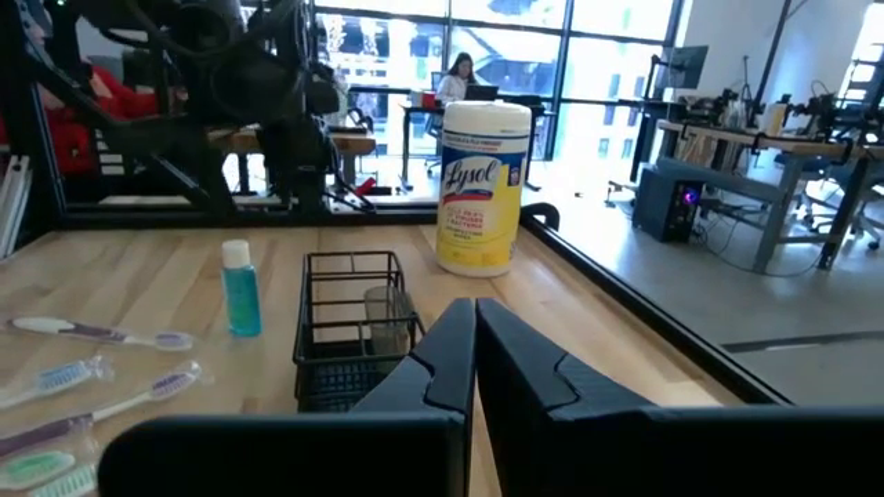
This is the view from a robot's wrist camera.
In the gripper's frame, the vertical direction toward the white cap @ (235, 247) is down.
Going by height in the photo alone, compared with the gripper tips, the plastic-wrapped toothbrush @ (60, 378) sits lower.
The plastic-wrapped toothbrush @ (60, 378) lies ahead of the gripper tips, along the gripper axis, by 18.0 cm.
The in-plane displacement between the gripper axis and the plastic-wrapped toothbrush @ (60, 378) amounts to 29.7 cm to the left and 15.7 cm down.
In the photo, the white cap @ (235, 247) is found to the left of the gripper.
